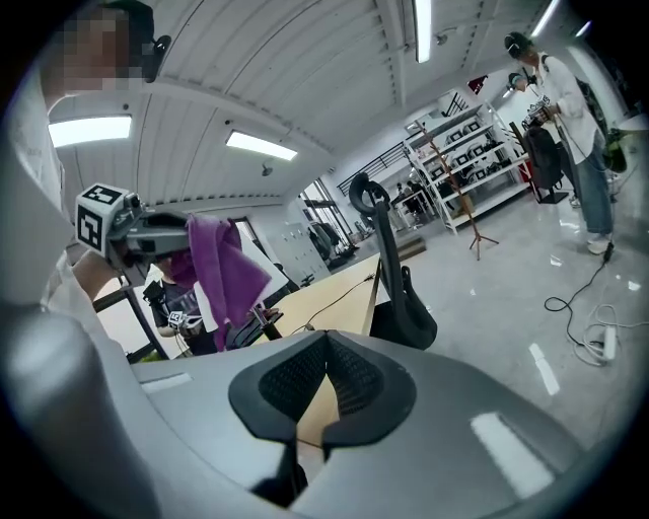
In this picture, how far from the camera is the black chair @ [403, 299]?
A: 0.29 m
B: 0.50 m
B: 0.50 m
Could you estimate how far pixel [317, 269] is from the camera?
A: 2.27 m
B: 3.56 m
B: 3.56 m
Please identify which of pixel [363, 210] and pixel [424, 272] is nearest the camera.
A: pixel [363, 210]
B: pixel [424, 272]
A: pixel [363, 210]
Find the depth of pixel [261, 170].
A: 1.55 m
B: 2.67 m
B: 2.67 m
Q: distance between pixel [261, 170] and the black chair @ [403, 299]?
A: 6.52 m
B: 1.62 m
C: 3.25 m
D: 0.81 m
C: 3.25 m
